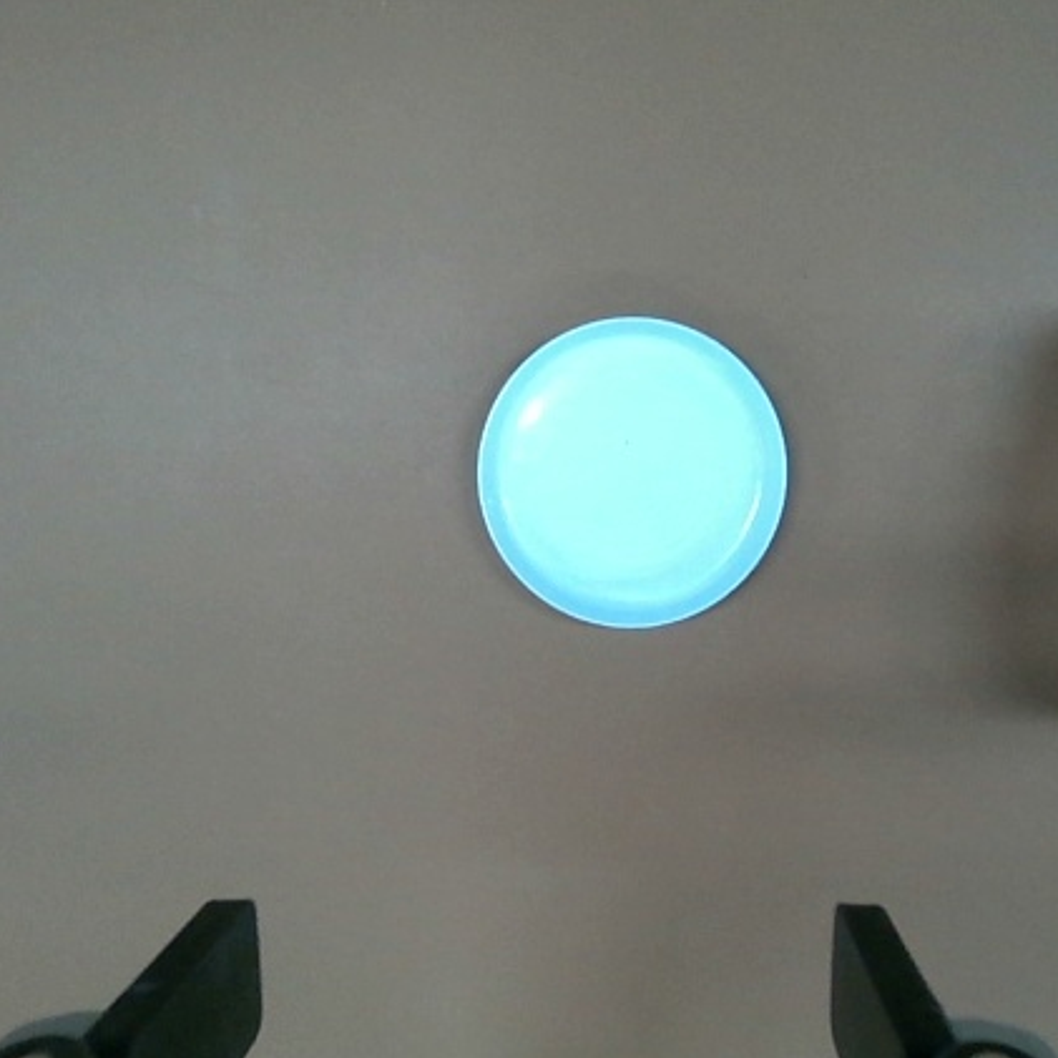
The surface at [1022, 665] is 0.0 cm above the table.
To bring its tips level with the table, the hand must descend 45.6 cm.
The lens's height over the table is 60.9 cm.
